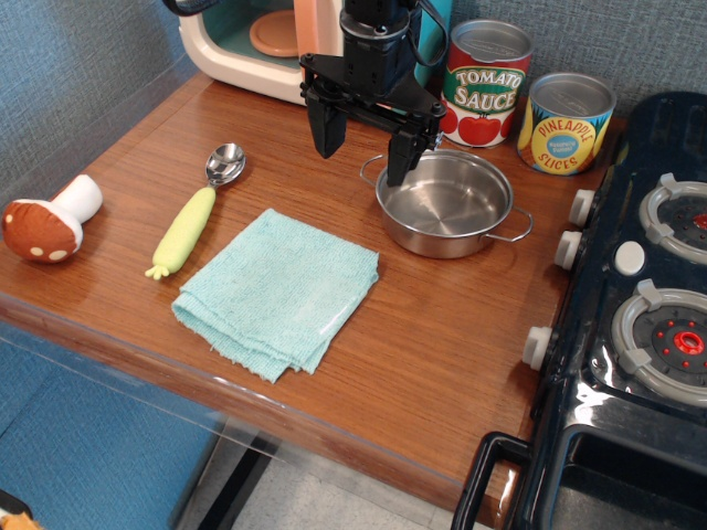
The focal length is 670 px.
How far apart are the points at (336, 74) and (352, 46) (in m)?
0.034
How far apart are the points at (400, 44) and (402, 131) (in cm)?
5.1
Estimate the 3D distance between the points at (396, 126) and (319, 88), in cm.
5.6
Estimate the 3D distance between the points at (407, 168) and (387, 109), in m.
0.039
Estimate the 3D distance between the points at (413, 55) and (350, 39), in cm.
5.8
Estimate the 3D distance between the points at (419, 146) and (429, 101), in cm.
3.1
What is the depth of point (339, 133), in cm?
46.7
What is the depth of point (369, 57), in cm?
38.7
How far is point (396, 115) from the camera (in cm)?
42.4
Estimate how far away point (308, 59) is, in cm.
42.9
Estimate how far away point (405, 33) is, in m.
0.378
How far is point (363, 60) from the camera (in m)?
0.390
